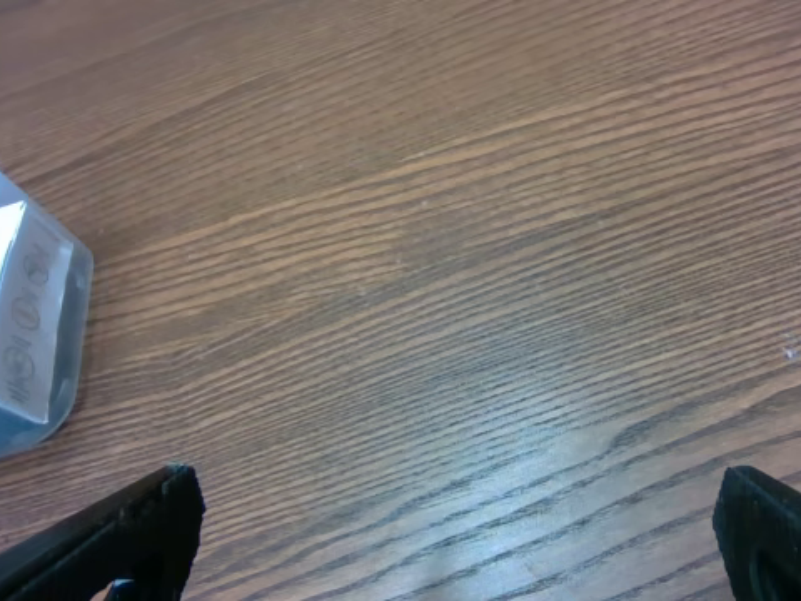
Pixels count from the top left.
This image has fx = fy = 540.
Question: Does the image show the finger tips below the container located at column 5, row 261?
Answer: yes

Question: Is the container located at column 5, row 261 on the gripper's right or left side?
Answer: left

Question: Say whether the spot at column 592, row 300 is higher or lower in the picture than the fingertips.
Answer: higher

